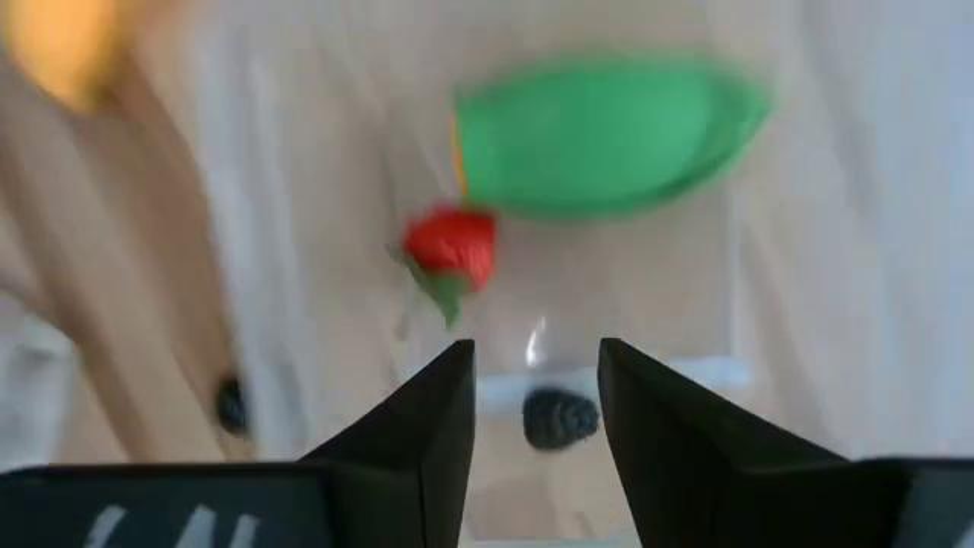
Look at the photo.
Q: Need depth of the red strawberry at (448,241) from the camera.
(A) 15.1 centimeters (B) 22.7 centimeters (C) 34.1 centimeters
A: A
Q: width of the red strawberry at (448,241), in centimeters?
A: 3.0 centimeters
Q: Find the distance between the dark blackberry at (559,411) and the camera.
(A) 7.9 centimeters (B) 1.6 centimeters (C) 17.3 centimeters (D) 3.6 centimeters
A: C
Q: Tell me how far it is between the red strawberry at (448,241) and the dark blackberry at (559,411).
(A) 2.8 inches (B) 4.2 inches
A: A
